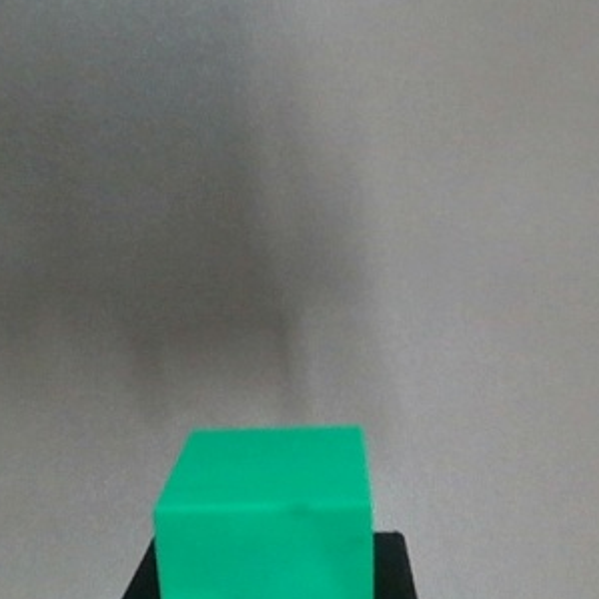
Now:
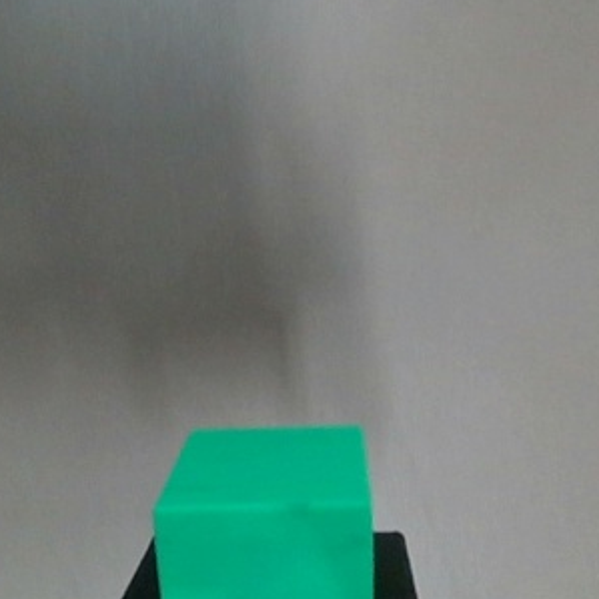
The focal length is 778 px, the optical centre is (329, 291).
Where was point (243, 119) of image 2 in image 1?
[227, 44]
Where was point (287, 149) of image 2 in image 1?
[272, 76]
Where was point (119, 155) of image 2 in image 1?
[100, 79]
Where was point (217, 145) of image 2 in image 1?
[201, 70]
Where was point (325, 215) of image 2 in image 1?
[311, 143]
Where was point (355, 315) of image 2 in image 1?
[341, 246]
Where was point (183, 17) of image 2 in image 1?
out of view
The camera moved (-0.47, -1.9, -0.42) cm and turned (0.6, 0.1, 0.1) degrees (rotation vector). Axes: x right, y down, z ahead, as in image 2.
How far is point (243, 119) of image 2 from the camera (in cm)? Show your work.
In image 1: (227, 44)
Lens distortion: small
With the camera's turn undone = (227, 44) rotated by (-0.6, -0.1, -0.1) degrees = (226, 53)
Disparity in y = 53 − 119 = -66 px
Pixels from centre = 53 − 291 = -238 px
Depth = (focal length × move down − pixels from centre × move ahead) / disparity = (778 × (-1.9) − (-238) × (-0.42)) / (-66) = (-1478.2 − 99.96) / (-66) = -1578.16 / (-66) = 23.9 cm
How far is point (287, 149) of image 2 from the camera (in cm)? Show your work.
In image 1: (272, 76)
Lens distortion: small
With the camera's turn undone = (272, 76) rotated by (-0.6, -0.1, -0.1) degrees = (270, 85)
Disparity in y = 85 − 149 = -64 px
Pixels from centre = 85 − 291 = -206 px
Depth = (focal length × move down − pixels from centre × move ahead) / disparity = (778 × (-1.9) − (-206) × (-0.42)) / (-64) = (-1478.2 − 86.52) / (-64) = -1564.72 / (-64) = 24.4 cm
